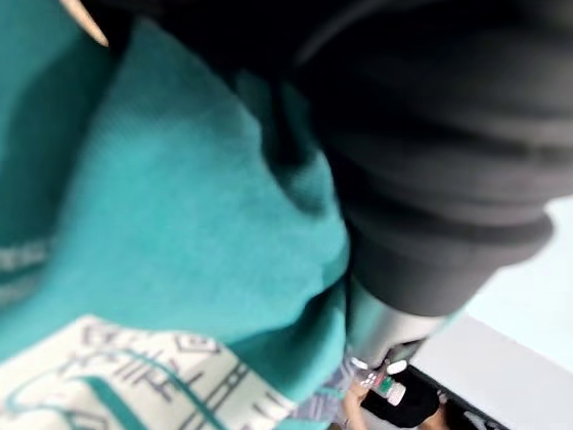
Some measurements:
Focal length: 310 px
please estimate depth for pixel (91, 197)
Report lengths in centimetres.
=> 6.6 cm.
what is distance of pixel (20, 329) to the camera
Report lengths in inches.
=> 2.6 in.
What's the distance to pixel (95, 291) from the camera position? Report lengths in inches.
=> 2.8 in.
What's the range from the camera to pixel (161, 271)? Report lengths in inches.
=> 3.0 in.
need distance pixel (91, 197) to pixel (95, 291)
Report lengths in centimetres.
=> 2.3 cm.
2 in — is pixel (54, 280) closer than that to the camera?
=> No.
